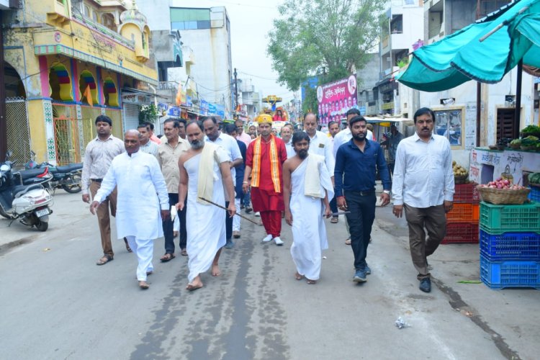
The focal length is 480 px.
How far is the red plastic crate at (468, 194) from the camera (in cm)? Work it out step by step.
Edge pixels: (454, 194), (479, 194)
Physical size ≈ 35.8 cm
Apparent size = 479 - 454 = 25 px
Depth = focal length * physical size / apparent size = 480 * 35.8 / 25 = 687.4 cm
